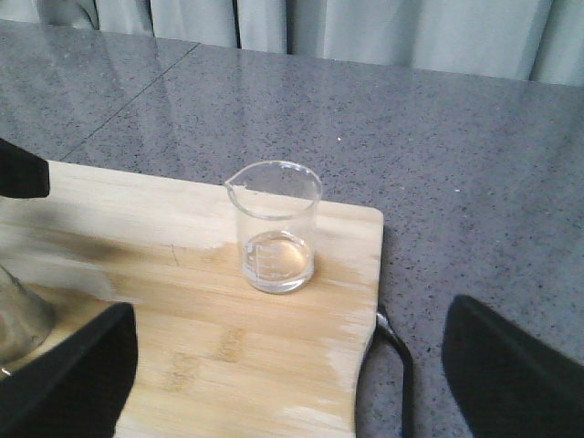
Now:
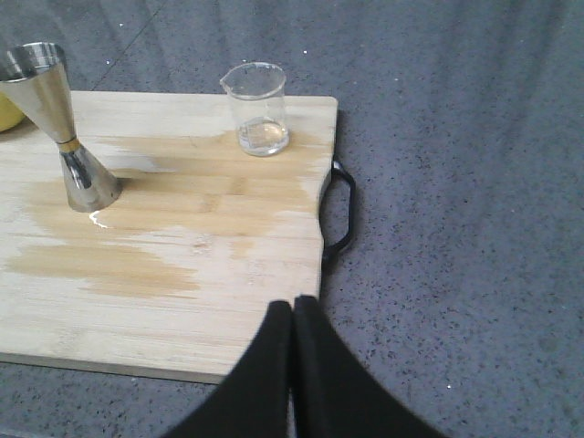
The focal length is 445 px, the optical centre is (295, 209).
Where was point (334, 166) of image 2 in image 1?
[379, 323]
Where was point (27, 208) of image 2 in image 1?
out of view
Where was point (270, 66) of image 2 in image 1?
[300, 168]
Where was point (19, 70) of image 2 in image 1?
out of view
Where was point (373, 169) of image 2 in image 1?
[435, 330]
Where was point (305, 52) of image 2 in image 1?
[339, 139]
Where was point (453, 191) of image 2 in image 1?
hidden
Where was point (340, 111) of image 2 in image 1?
[385, 228]
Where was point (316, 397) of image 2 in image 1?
on the gripper
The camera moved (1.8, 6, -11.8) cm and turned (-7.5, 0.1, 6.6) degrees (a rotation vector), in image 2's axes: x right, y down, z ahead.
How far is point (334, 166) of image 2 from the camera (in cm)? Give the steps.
Match in image 1: (379, 323)
Lens distortion: small
Corrected for the turn = (379, 323) rotated by (7.5, -0.1, -6.6) degrees = (385, 253)
Shift in y = 253 − 166 = 87 px
Pixels from centre = 253 − 209 = 44 px
Depth = (focal length × move down − pixels from centre × move ahead) / shift = (445 × 6 − 44 × (-11.8)) / 87 = (2670 − (-519.2)) / 87 = 3189.2 / 87 = 36.7 cm
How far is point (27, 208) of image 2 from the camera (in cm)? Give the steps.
Match in image 1: out of view, so can't triangulate
Depth ≈ 34.4 cm
